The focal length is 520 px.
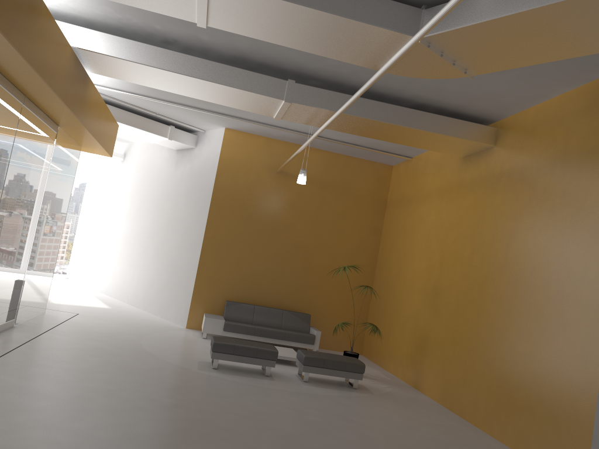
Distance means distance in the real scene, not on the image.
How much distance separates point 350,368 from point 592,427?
3.61 meters

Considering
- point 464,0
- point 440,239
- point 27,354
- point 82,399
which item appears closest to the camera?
point 464,0

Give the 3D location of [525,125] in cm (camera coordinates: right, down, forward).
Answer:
(319, -139, 733)

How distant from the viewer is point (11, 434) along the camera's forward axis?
13.5ft

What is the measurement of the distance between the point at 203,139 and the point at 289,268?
12.0 ft

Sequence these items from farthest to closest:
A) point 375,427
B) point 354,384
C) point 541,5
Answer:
point 354,384 → point 375,427 → point 541,5

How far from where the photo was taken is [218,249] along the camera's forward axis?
1143 centimetres

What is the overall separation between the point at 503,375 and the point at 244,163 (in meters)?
7.10

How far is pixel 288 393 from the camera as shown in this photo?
7.09 meters

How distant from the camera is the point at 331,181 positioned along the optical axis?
39.5 ft

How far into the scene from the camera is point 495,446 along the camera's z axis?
247 inches

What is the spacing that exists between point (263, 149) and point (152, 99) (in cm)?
269

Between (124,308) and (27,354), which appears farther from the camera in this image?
(124,308)

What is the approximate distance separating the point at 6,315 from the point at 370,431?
5609 mm

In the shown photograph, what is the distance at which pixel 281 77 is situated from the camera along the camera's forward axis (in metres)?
7.89

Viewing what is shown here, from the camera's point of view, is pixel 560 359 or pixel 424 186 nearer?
pixel 560 359

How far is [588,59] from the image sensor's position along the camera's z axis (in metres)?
5.67

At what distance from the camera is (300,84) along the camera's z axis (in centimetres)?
746

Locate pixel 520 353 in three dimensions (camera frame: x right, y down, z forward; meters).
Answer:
(2.77, 1.61, 6.48)

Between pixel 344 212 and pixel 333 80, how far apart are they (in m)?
4.81

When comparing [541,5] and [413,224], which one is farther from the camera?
[413,224]

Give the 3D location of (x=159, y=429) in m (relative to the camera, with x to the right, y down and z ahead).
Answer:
(-1.30, 1.90, 4.82)

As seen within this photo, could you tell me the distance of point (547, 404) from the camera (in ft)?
19.2
